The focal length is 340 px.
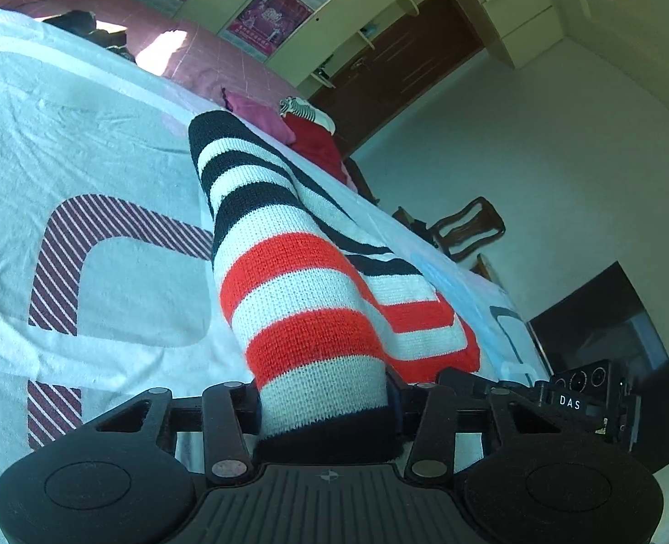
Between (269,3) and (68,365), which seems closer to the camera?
(68,365)

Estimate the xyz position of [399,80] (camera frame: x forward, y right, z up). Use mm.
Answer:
(2890, 620, 1834)

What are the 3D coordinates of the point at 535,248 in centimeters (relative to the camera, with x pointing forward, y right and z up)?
(208.4, 138.9, 17.5)

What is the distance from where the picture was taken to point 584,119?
1954 millimetres

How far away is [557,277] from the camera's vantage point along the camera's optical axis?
1.937 m

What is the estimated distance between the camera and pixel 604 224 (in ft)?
5.782

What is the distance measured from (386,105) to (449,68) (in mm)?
773

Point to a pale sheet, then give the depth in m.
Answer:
(101, 155), 0.185 m

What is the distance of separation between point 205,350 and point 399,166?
3166 millimetres

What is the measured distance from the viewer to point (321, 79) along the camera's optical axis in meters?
2.432

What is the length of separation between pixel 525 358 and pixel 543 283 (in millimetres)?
1597

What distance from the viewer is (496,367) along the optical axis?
1.847ft

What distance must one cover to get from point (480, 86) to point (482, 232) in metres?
1.532

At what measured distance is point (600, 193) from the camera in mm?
1809

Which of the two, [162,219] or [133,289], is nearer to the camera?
[133,289]

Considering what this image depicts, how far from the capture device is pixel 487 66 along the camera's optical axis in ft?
8.733

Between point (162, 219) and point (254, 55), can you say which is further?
point (254, 55)

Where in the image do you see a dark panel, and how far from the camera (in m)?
(612,319), 1.386 m

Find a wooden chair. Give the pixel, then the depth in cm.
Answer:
(466, 228), 236.4 cm

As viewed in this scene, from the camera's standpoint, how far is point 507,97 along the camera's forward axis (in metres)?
2.458
